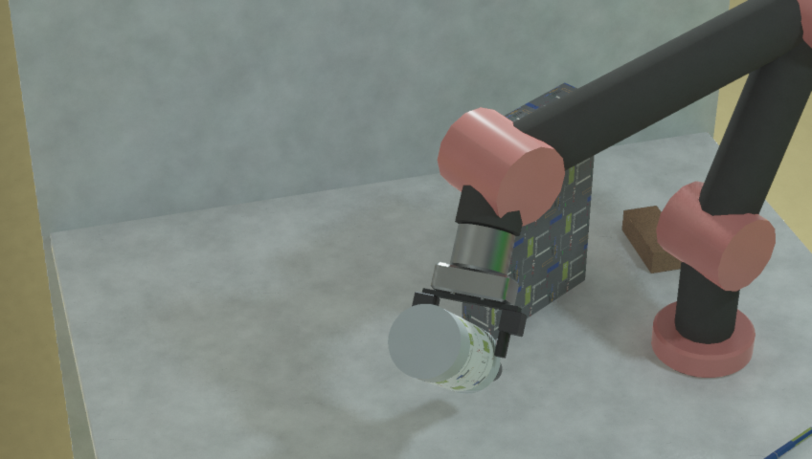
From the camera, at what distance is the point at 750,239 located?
6.571 feet

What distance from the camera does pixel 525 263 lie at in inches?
84.16

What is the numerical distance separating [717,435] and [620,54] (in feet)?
2.23

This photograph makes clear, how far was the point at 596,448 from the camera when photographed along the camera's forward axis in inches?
78.22

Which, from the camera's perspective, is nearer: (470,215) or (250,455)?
(470,215)

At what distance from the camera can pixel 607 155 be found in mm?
2531

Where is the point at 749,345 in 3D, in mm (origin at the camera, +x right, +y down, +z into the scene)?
(423, 143, 2098)

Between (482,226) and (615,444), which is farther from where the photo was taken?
(615,444)

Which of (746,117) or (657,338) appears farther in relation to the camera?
(657,338)

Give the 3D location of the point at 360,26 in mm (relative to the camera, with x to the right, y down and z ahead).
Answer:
(-62, -277, 2319)

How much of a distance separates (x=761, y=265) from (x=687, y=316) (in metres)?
0.11

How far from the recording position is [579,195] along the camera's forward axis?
217.0cm

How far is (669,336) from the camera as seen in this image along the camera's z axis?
210.9cm

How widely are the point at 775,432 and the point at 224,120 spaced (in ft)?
2.80

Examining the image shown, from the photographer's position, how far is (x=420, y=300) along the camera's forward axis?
1.86 meters

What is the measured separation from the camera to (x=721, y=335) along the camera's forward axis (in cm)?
209.1

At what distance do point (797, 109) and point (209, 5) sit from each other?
0.78m

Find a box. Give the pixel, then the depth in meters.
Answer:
(645,238), 2.289 meters
